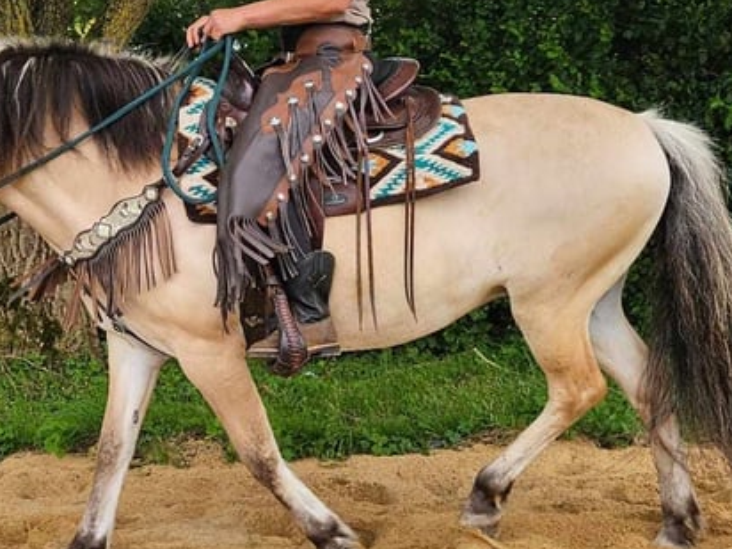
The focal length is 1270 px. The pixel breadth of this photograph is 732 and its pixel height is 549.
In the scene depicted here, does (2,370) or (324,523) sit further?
(2,370)

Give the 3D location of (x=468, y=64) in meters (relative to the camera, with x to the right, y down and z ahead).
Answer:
(0.61, -1.25, 7.62)

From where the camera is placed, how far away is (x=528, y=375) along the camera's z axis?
695 centimetres

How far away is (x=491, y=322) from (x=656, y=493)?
8.65ft

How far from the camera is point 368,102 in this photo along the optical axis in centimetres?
419

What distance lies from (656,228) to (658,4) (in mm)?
3318

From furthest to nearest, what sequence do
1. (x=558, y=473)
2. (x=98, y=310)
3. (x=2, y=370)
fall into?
(x=2, y=370)
(x=558, y=473)
(x=98, y=310)

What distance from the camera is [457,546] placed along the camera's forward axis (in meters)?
4.42

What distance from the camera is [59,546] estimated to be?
4.70m

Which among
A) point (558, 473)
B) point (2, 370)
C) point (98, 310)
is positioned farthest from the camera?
point (2, 370)

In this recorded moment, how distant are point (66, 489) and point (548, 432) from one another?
87.6 inches

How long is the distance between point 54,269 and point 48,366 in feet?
10.0

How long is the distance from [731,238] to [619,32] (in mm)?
3366

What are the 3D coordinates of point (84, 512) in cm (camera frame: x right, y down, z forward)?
(-104, 88, 466)

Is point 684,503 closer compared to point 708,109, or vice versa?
point 684,503

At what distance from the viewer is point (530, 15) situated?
24.8ft

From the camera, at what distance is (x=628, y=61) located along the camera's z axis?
770 cm

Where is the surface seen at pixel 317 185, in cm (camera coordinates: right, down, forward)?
(-16, -29, 413)

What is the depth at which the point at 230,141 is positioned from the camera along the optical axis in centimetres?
415

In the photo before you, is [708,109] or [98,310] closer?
[98,310]

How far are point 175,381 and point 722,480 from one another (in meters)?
3.04

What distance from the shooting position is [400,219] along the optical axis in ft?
13.9

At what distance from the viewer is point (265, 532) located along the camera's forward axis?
15.8ft
